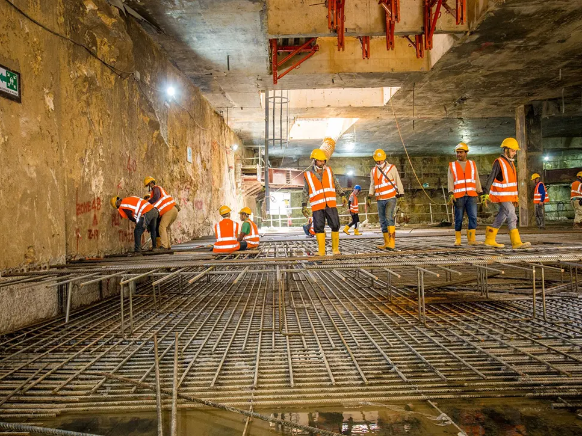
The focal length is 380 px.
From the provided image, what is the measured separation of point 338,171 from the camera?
87.0ft

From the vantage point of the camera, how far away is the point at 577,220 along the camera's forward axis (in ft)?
43.7

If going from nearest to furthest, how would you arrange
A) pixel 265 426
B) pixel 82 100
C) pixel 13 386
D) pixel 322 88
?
pixel 265 426, pixel 13 386, pixel 82 100, pixel 322 88

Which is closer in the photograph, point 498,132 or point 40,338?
point 40,338

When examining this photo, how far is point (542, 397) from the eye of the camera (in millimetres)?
2487

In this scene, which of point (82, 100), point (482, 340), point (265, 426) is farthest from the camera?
point (82, 100)

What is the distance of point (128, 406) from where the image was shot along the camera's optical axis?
2.47 m

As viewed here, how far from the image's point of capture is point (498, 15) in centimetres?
787

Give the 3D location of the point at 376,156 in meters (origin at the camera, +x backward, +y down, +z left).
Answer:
(-7.11, -1.16, -1.59)

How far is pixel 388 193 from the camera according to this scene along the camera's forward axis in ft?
22.6

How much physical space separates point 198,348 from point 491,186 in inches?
203

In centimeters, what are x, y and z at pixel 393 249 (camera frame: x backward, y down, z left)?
(-660, 55, -177)

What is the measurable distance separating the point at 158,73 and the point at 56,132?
14.4 feet

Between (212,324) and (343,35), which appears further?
(343,35)

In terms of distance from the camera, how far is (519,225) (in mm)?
14749

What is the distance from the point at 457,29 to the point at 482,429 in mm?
8651

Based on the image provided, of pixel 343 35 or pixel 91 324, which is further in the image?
pixel 343 35

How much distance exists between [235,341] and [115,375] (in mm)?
1204

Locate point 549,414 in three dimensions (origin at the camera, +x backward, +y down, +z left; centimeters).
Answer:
(-230, 118, -156)

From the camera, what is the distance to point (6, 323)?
4.16 meters

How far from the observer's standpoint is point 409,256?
5523 millimetres

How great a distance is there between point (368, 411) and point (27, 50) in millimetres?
5556

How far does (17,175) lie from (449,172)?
669cm
